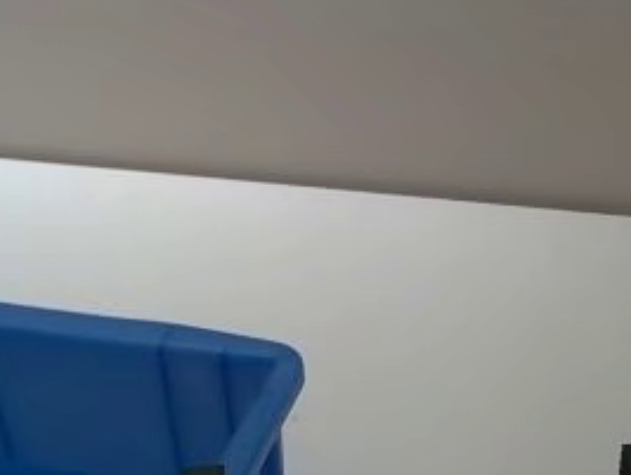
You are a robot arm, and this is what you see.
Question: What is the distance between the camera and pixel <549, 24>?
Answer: ~51.8 cm

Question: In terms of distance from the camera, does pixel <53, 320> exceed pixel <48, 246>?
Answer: no

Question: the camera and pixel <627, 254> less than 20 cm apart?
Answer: no

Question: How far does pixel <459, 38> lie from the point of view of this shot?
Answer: ~53.7 cm

